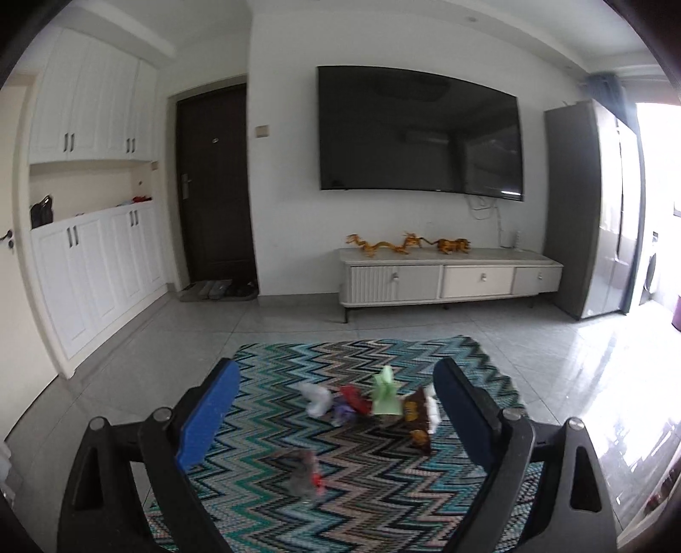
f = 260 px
Prompt: From the camera, how far is pixel (515, 203)? Answer in a sentence.
Response: Pixel (515, 203) sits 1.66 m from the camera.

Prompt: Tell me the distance between the camera and pixel (268, 245). Answer in a sentence.
Response: The camera sees pixel (268, 245) at a depth of 1.77 m.

Prompt: Tell me the distance from the viewpoint to pixel (363, 253). Answer in a sentence.
Response: The camera depth at pixel (363, 253) is 1.63 m.

Prompt: Which one's further back, pixel (279, 329) or pixel (148, 234)? Answer in a sentence.
Response: Of pixel (279, 329) and pixel (148, 234), the camera is farther from pixel (148, 234).

Prompt: Is pixel (364, 367) less than 1.2 m from the camera?
Response: Yes

Prompt: Next, the distance between pixel (363, 253) and pixel (268, 245). Answer in a sentence.
Response: A straight line from pixel (363, 253) to pixel (268, 245) would be 0.66 m long.

